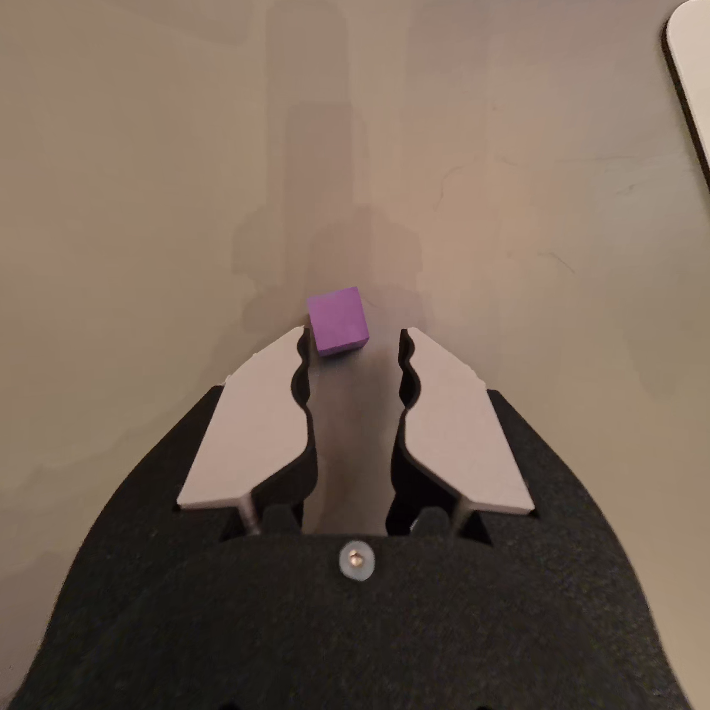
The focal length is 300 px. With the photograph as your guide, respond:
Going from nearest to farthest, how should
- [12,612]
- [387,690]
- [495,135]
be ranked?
[387,690]
[12,612]
[495,135]

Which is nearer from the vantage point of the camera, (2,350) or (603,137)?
(2,350)

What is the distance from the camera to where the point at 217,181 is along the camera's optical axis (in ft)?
0.55

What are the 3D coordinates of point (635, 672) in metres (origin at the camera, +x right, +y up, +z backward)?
(0.039, -0.044, -0.042)

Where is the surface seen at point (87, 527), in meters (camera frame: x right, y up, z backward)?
(-0.129, -0.083, -0.143)

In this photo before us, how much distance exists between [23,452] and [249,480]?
0.528 ft

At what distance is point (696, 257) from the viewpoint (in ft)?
0.59

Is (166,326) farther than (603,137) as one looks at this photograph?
No

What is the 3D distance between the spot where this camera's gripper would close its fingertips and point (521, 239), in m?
0.12

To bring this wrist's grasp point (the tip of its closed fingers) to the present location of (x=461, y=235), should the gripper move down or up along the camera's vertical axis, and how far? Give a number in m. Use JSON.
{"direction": "up", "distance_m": 0.059}

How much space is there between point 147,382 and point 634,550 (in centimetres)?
27.1

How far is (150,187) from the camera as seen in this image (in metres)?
0.16

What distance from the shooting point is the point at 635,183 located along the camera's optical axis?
0.18 metres

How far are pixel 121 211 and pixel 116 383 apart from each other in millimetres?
93

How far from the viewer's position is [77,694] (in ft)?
0.12

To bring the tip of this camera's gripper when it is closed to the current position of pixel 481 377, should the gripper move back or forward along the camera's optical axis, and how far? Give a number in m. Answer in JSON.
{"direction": "forward", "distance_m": 0.022}

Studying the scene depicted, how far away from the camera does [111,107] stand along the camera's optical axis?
167mm

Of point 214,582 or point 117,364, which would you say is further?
point 117,364

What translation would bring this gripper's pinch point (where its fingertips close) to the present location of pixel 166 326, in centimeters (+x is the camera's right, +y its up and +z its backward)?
(-10.0, 0.4, -1.4)

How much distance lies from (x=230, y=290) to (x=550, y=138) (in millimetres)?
213

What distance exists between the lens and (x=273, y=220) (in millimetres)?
167

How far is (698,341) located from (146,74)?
0.35 meters

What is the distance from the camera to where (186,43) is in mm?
174

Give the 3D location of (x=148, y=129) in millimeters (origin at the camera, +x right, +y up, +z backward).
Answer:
(-116, 126, -167)

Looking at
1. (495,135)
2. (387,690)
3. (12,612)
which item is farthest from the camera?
(495,135)

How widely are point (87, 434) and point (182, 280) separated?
90 millimetres

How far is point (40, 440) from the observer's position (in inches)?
5.75
